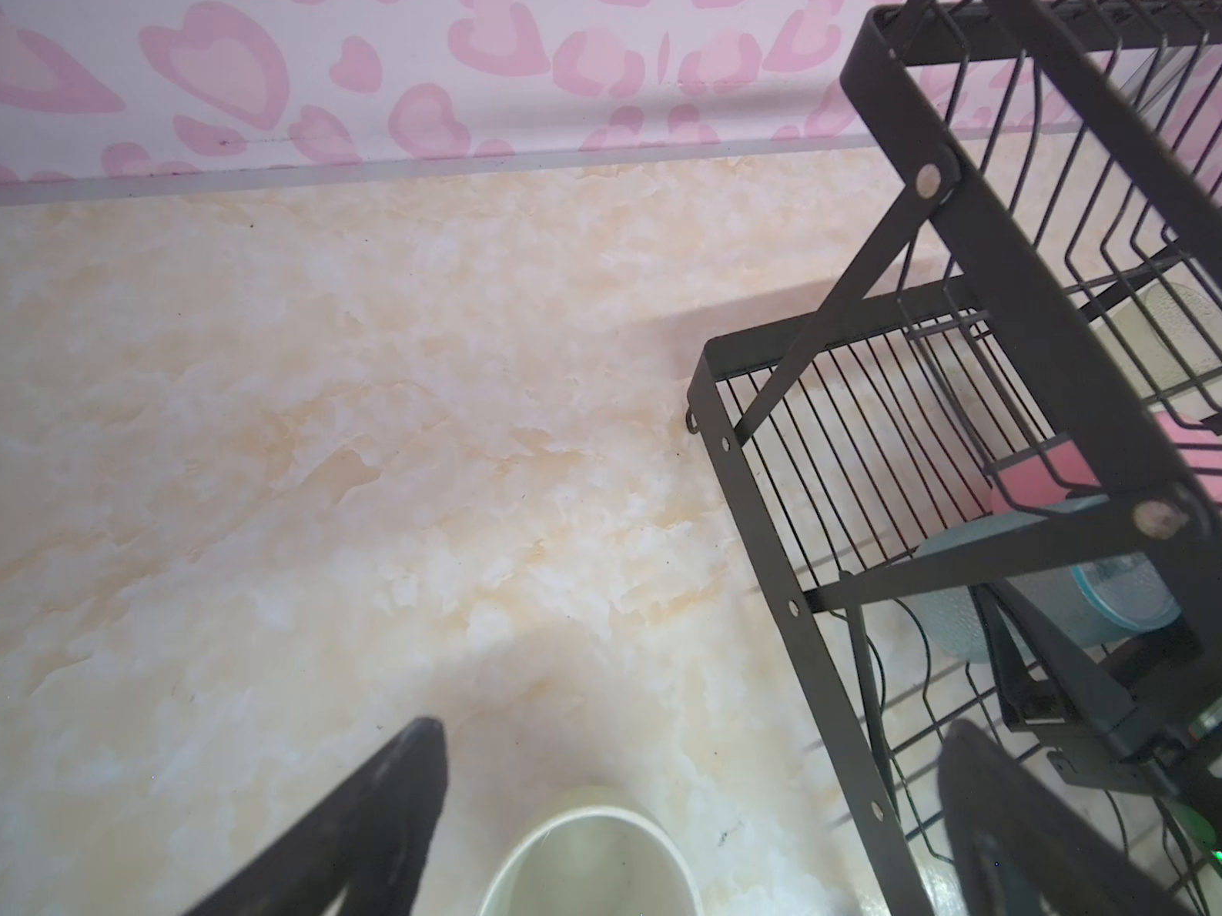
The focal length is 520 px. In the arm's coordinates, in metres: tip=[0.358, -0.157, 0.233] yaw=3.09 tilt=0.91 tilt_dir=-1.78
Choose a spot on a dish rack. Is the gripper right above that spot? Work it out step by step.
Dish rack: at (1180, 208)
Where the gripper would land: (603, 723)
Gap right in the image ≈ 0.087 m
Gap up in the image ≈ 0.087 m
Image right, in the arm's axes = (cos(yaw), sin(yaw)) = (cos(3.09), sin(3.09)) = (-0.999, 0.052)
Image up, in the arm's axes = (-sin(yaw), cos(yaw)) = (-0.052, -0.999)
Move = gap right × image right + gap up × image up = 0.087 × (-0.999, 0.052) + 0.087 × (-0.052, -0.999) = (-0.091, -0.082) m
Target = tip + move = (0.358, -0.157) + (-0.091, -0.082) = (0.267, -0.239) m
Distance to move = √((-0.091)² + (-0.082)²) = 0.122 m
Lined up (within 0.02 m)? 0.122 ≥ 0.02, so no
